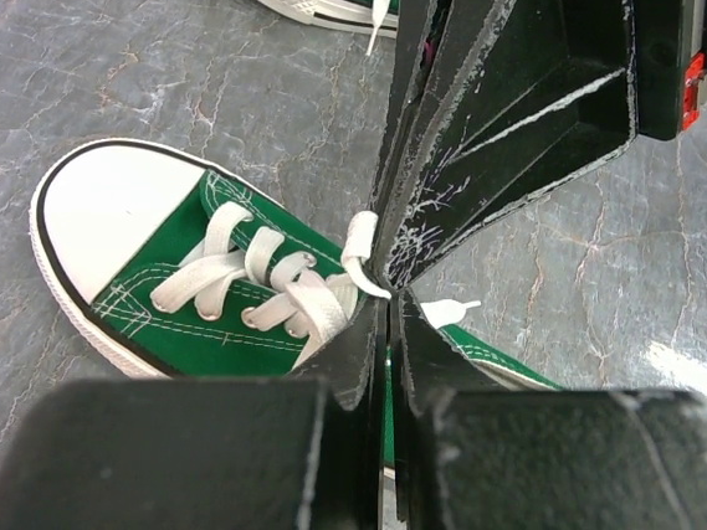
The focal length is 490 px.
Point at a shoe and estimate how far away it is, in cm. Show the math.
Pixel: (172, 262)
Edge pixels: (113, 364), (245, 181)
Size in the image = √((245 − 113)² + (364 − 181)²) = 226 px
Real size ≈ 9.2 cm
Distance = focal length × real size ÷ size in the image = 490 × 9.2 ÷ 226 = 19.9 cm
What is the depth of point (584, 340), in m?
0.28
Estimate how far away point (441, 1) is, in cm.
11.0
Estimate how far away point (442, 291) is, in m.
0.26
